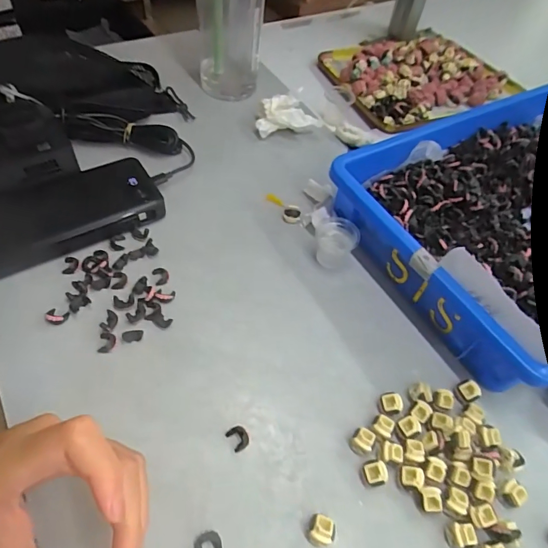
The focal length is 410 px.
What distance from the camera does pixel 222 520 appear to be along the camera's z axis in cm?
25.9

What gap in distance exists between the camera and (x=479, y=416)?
0.984 feet

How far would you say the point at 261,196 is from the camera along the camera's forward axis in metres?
0.424

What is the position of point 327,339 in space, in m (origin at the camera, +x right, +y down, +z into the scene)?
(0.044, 0.054, 0.338)

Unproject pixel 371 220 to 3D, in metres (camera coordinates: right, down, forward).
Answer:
(0.085, -0.046, 0.356)

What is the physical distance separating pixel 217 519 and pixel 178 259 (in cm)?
20.5

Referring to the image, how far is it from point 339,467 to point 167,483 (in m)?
0.115

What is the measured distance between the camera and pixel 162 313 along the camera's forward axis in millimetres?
333

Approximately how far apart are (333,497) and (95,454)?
16.7 cm

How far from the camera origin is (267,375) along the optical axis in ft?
1.035

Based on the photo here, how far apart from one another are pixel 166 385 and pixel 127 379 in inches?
1.14

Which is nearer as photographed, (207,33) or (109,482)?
(109,482)

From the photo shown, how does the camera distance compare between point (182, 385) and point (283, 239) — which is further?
point (283, 239)

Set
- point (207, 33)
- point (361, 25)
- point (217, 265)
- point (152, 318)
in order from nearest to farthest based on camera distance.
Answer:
point (152, 318), point (217, 265), point (207, 33), point (361, 25)

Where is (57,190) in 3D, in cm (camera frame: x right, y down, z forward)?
(-19.9, -7.7, 37.9)

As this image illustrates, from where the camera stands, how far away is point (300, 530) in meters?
0.260

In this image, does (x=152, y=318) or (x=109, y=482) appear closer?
(x=109, y=482)

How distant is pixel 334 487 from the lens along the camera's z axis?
0.903ft

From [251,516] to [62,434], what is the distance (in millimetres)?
145

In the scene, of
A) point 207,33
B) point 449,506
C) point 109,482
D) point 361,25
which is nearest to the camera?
point 109,482

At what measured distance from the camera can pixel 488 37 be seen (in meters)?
1.523

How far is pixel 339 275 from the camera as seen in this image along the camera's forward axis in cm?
38.0

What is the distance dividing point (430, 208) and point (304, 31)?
449 mm
